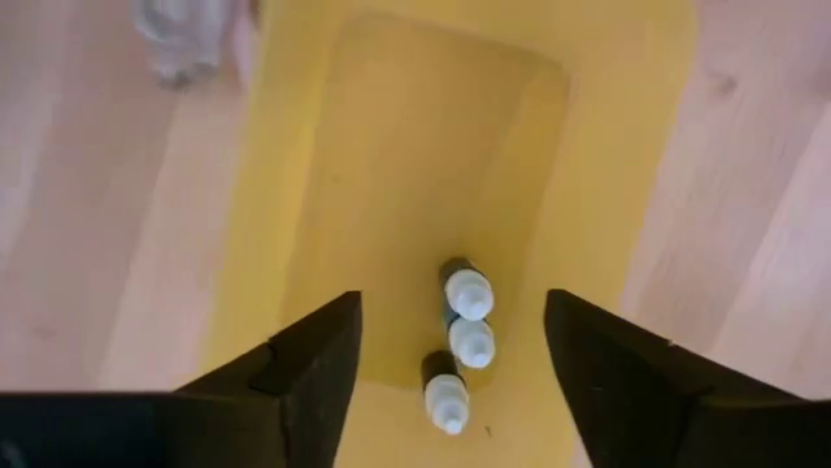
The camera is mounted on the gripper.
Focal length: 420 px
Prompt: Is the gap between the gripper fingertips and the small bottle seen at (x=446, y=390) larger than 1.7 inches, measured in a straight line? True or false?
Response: true

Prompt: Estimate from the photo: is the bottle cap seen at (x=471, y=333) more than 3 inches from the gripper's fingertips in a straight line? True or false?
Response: false

